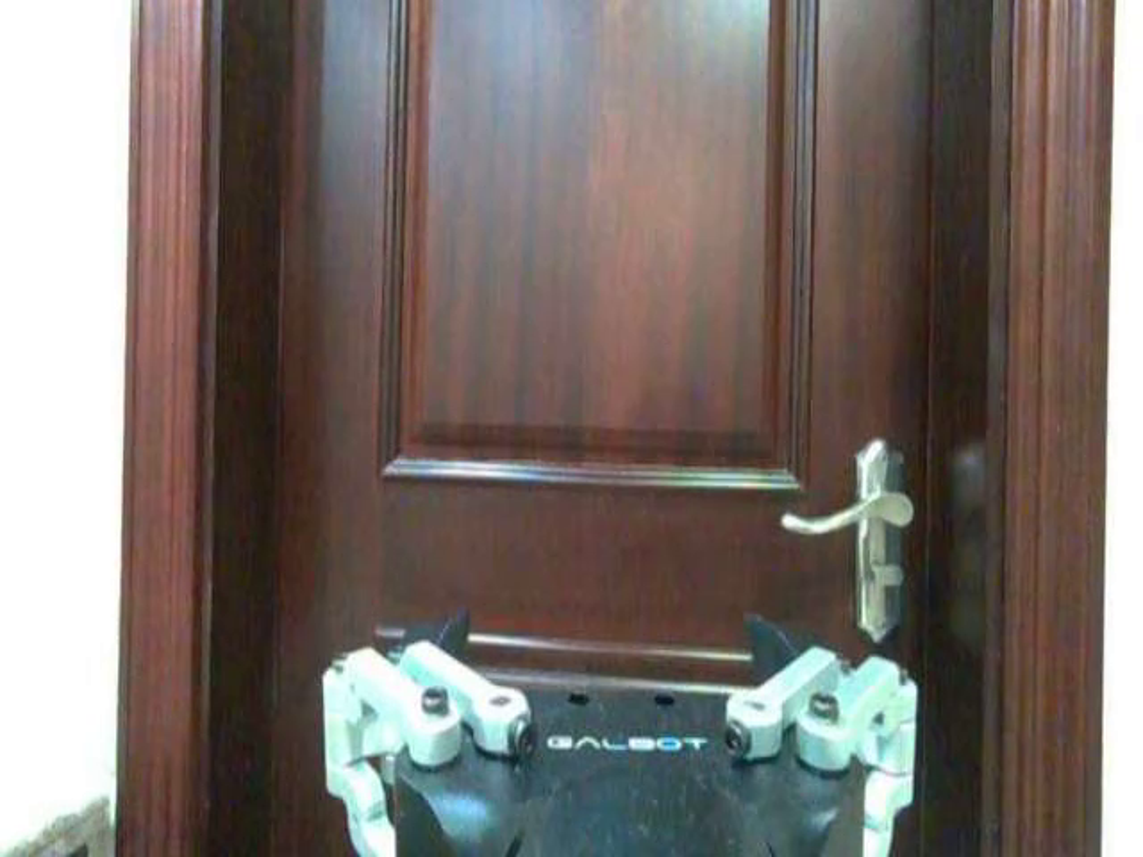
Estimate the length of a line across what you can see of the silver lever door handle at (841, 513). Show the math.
True size ≈ 11.8 cm
Edge pixels: (781, 520), (912, 506)
Size in the image = sqrt((912 - 781)^2 + (520 - 506)^2) = 132 px
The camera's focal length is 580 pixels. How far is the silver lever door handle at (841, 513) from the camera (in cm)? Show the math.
Depth = focal length * true size / size in the image = 580 * 11.8 / 132 = 51.8 cm
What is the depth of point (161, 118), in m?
0.513
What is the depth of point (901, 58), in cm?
55.2
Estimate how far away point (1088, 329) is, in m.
0.435
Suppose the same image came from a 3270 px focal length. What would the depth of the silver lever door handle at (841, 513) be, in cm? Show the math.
Depth = focal length * true size / size in the image = 3270 * 11.8 / 132 = 292.3 cm
